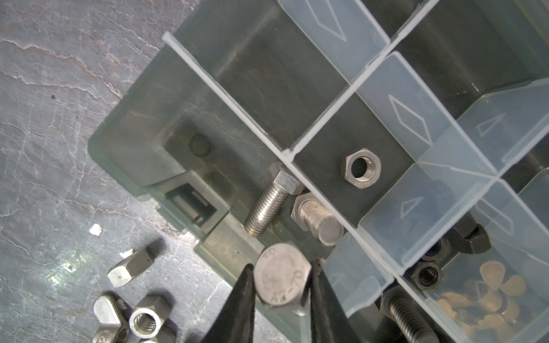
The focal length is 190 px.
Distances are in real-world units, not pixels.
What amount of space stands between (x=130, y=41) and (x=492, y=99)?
9.63 inches

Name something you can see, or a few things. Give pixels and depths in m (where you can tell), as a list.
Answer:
- silver hex-head screw (282, 285): 0.078 m
- lone hex nut (361, 171): 0.140 m
- translucent divider (226, 92)

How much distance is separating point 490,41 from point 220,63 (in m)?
0.164

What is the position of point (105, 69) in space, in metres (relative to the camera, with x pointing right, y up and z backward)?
(-0.125, 0.063, -0.137)

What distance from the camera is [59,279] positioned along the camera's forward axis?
0.501 feet

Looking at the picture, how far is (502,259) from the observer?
124 mm

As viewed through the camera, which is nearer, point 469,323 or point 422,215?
point 422,215

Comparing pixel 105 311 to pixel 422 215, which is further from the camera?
pixel 105 311

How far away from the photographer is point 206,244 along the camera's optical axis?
10.5 centimetres

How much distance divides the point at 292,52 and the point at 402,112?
79 mm

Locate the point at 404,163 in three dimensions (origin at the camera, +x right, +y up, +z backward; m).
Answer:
(0.089, 0.001, -0.141)

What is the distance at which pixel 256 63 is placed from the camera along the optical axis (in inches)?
5.30

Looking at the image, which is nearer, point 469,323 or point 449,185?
point 449,185

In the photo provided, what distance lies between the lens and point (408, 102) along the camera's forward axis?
9.8cm

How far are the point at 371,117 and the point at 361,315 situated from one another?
0.146m

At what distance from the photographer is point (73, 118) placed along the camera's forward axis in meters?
0.141

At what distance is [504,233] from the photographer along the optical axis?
0.118m

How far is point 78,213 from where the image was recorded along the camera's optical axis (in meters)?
0.148
